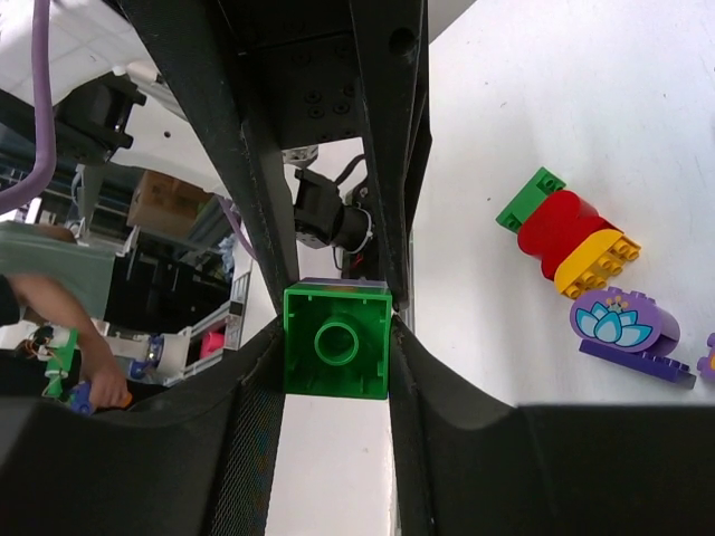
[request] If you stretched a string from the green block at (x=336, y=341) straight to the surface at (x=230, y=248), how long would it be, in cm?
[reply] 333.3 cm.
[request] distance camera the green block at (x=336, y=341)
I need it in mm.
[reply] 137 mm.
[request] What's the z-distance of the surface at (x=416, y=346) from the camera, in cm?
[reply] 11.3 cm.
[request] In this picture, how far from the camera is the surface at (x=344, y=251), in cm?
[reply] 65.3 cm.
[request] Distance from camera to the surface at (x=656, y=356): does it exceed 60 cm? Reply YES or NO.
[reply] NO.
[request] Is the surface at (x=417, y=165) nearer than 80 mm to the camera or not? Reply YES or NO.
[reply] NO.
